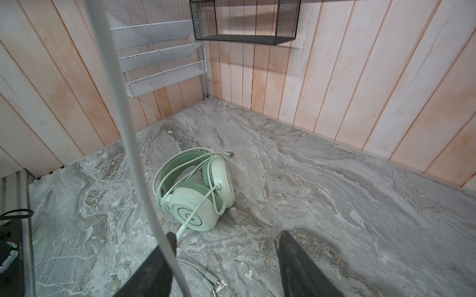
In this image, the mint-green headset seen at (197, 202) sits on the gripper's left.
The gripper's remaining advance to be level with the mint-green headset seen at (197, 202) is 0.149 metres.
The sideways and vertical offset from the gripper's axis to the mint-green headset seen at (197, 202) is 0.046 metres left and 0.120 metres down.
